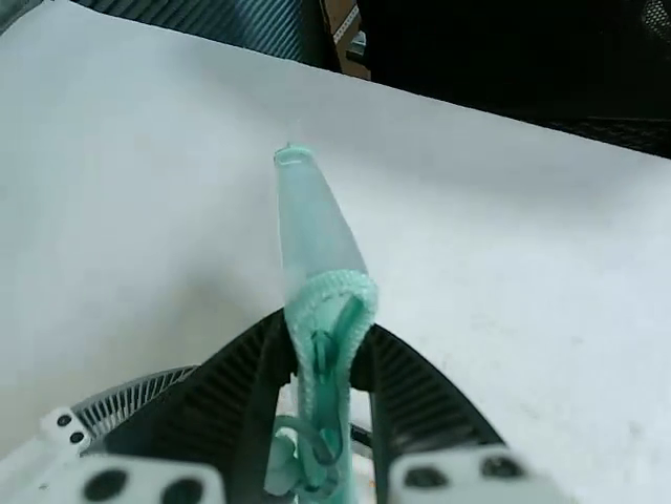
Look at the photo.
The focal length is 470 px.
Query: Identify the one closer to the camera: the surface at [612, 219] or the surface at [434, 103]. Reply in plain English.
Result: The surface at [612, 219], it seems.
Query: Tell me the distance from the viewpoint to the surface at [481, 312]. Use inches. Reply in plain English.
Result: Around 14.6 inches.
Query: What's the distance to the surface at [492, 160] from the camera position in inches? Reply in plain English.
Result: It's about 16.9 inches away.
